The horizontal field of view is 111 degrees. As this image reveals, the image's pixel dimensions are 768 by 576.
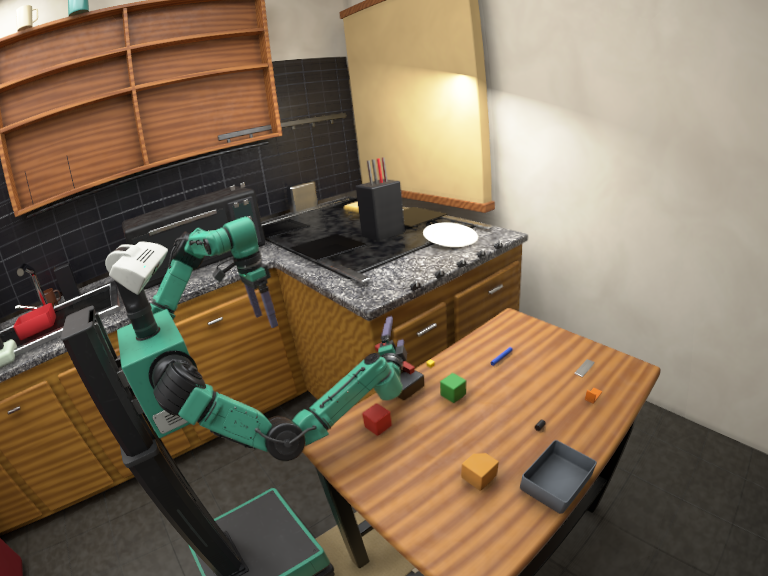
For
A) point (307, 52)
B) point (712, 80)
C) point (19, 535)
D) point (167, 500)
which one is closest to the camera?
point (167, 500)

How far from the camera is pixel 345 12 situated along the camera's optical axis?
2.342 meters

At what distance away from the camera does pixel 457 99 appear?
1989mm

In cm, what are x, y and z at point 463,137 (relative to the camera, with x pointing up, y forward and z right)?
(83.9, 206.7, 44.3)

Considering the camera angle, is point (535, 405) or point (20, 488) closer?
point (535, 405)

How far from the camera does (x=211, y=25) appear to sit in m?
1.946

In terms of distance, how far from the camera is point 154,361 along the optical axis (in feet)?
2.460

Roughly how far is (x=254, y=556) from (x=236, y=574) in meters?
0.099

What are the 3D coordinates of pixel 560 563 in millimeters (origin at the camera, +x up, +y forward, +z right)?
(-1072, 1172, 687)

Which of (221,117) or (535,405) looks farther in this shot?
(221,117)

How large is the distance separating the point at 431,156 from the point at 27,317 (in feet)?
8.142

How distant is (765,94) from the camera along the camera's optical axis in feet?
2.973

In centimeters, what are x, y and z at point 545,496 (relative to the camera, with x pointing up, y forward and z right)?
(-43.5, 69.9, 33.7)

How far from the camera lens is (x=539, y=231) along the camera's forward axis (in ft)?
6.929

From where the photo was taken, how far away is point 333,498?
3.417ft

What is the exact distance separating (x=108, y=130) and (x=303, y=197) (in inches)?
54.22

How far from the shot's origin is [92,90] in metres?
1.637

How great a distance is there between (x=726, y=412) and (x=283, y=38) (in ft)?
11.796

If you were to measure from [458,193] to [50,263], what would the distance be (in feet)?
8.203

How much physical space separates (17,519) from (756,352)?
3802mm

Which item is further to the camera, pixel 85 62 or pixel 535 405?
pixel 85 62

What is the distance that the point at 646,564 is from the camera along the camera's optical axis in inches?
41.22

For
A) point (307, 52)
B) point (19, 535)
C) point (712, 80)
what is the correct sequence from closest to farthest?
point (712, 80) → point (19, 535) → point (307, 52)
